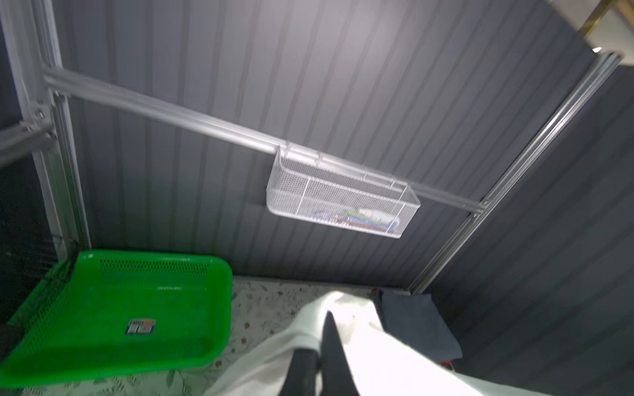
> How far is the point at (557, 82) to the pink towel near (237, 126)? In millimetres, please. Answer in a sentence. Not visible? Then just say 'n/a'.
n/a
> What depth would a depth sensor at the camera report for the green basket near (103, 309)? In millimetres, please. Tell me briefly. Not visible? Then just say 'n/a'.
Depth: 536 mm.
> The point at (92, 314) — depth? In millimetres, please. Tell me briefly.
Close to 523 mm.
